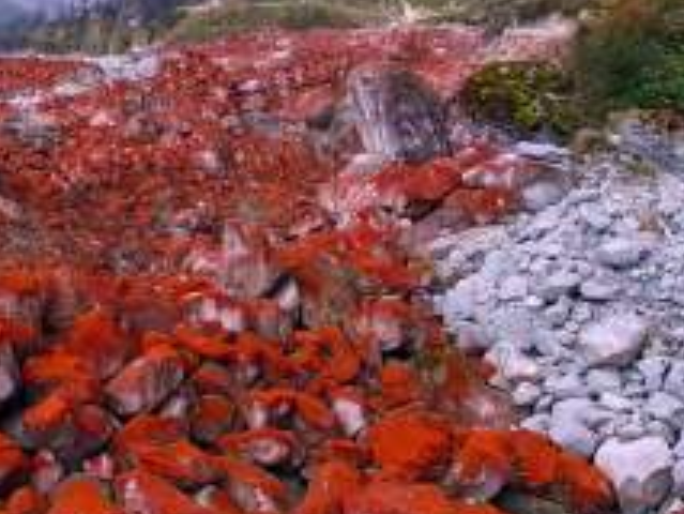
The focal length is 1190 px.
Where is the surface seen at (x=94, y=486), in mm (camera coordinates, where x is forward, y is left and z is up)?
(7195, 1480, -1350)

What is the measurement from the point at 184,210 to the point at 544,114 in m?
6.11

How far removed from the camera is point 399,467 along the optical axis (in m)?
8.01

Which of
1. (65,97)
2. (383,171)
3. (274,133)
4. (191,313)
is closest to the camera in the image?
(191,313)

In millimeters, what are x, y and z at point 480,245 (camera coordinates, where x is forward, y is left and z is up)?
(11813, -1321, 133)

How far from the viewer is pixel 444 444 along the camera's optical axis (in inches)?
322

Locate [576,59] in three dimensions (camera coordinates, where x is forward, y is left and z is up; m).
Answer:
(18.89, -3.66, 3.13)

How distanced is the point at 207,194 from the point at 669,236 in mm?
5033

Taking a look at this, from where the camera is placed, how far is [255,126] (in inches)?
650

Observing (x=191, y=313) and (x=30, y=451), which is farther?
(x=191, y=313)

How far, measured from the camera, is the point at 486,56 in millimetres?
23520

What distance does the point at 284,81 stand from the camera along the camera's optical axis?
738 inches

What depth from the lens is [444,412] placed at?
926 cm

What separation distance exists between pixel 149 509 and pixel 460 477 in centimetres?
213

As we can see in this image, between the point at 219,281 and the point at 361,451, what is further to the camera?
the point at 219,281

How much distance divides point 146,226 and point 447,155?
4.27 metres

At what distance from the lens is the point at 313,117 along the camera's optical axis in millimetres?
16545

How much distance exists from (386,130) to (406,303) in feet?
16.1

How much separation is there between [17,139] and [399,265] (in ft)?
19.7

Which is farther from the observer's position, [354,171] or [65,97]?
[65,97]

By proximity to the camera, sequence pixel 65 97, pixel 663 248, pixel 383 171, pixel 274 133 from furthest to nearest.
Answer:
pixel 65 97 > pixel 274 133 > pixel 383 171 > pixel 663 248

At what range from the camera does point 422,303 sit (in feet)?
35.2

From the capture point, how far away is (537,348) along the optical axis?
10.0 meters
